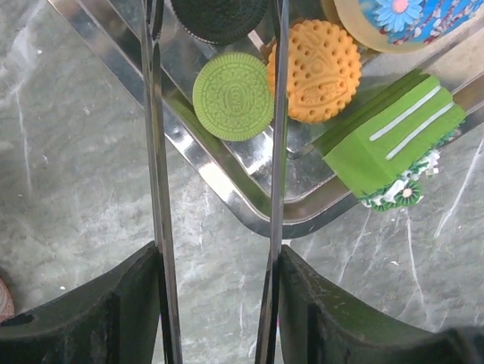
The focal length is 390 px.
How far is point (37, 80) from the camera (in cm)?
20.1
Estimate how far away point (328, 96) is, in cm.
19.1
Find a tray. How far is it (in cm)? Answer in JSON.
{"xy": [215, 178], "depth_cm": 21.8}
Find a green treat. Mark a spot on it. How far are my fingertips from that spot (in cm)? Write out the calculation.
Where the fingertips would meet: at (219, 248), depth: about 14.9 cm
Green treat: at (232, 96), depth: about 19.6 cm
Forward = object depth - fingertip depth = 19.6 - 14.9 = 4.7 cm
Right of the fingertips: about 0.5 cm
Down from the fingertips: about -7.2 cm
Total distance = sqrt(forward^2 + right^2 + down^2) = sqrt(4.7^2 + 0.5^2 + (-7.2)^2) = 8.6 cm
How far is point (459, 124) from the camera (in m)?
0.198
